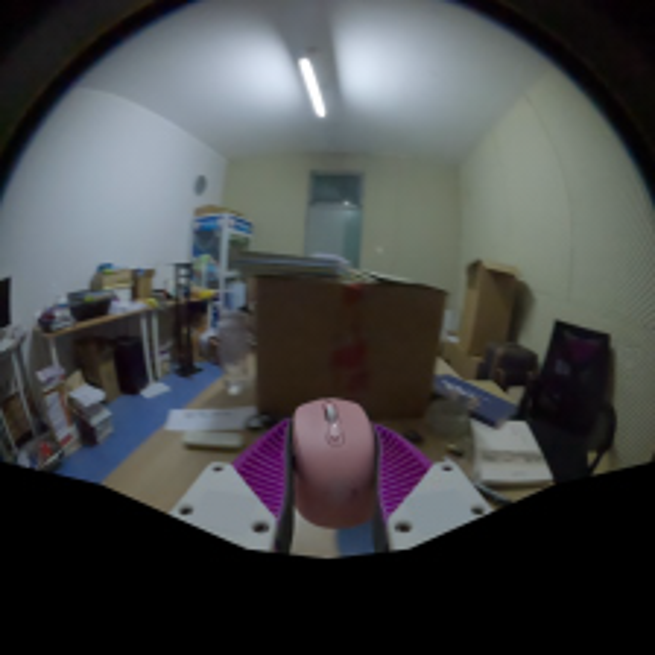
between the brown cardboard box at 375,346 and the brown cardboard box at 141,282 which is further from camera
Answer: The brown cardboard box at 141,282.
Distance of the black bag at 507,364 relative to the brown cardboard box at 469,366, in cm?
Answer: About 51.5 cm.
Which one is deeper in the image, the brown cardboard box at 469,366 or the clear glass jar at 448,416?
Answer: The brown cardboard box.
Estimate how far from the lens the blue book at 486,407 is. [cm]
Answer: About 55.8 cm.
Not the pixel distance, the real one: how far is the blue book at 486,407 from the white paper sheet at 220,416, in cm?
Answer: About 67.0 cm.
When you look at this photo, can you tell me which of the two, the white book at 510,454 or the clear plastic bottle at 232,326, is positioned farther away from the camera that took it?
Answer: The clear plastic bottle.
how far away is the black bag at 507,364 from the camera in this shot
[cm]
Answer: About 149.4 cm.
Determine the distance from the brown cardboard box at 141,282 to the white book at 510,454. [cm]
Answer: About 282.6 cm.
